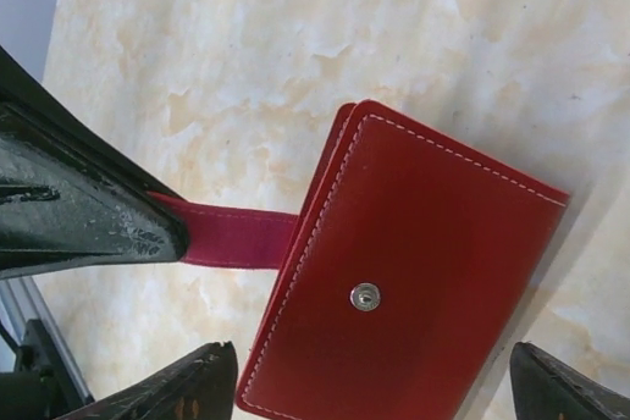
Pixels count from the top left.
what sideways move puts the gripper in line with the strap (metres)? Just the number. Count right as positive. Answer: -0.044
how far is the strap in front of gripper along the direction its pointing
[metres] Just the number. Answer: 0.038
